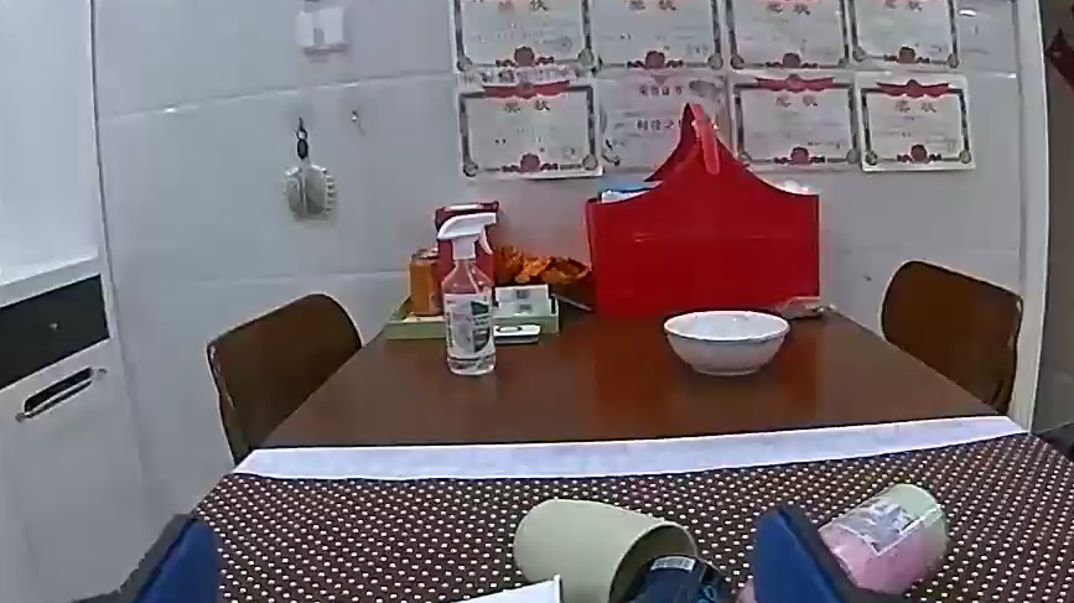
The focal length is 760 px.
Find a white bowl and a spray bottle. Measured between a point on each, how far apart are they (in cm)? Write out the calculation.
White bowl: at (727, 341), depth ≈ 90.9 cm
Spray bottle: at (467, 295), depth ≈ 103.0 cm
Offset across the image ≈ 32.8 cm
Depth offset = 103.0 − 90.9 = 12.1 cm
Total distance = √(offset across the image² + depth offset²) = √(32.8² + 12.1²) = 35.0 cm
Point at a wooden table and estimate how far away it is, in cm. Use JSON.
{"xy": [601, 394], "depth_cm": 91.0}
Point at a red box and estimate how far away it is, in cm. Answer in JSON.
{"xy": [706, 251], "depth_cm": 129.2}
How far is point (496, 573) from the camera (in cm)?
52.7
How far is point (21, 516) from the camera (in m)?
1.237
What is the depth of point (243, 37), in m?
1.485
